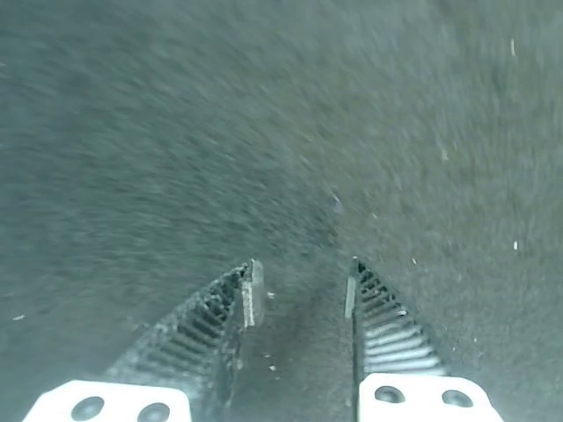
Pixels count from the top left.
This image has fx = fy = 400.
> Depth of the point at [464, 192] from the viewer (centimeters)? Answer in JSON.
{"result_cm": 13.5}
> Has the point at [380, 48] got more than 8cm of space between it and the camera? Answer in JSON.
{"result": true}
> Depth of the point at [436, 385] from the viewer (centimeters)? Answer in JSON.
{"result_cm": 7.6}
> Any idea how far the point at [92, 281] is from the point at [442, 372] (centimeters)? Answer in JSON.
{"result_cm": 11.2}
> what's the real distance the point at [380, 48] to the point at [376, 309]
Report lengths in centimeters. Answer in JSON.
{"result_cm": 7.9}
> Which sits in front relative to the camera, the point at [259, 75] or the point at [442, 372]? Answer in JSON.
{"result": "point at [442, 372]"}
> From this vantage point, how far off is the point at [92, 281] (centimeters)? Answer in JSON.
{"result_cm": 13.7}
